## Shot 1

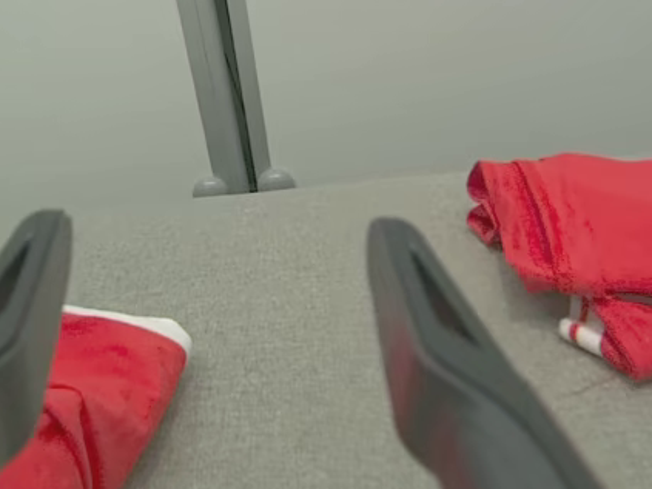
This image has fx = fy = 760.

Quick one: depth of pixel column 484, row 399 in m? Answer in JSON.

{"estimate_m": 0.080}

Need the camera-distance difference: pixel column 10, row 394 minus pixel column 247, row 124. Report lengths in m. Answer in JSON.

{"estimate_m": -0.699}

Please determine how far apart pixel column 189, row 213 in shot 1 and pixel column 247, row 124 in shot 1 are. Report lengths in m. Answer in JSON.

{"estimate_m": 0.319}

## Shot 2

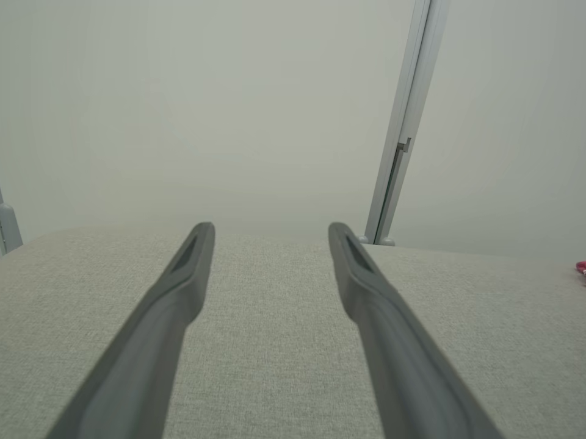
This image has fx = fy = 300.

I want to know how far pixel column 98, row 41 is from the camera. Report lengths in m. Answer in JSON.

{"estimate_m": 0.608}

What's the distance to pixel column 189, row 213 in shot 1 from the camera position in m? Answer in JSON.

{"estimate_m": 0.478}

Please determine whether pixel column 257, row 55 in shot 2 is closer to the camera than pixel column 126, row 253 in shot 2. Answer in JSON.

{"estimate": false}

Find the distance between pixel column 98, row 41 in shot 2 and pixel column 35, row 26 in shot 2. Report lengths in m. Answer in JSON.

{"estimate_m": 0.143}

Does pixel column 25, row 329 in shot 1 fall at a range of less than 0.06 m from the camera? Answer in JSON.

{"estimate": false}

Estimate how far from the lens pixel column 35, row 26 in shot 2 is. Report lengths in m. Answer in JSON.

{"estimate_m": 0.591}

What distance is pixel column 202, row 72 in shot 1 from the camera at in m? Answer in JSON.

{"estimate_m": 0.746}

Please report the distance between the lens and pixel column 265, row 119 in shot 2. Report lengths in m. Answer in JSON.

{"estimate_m": 0.683}

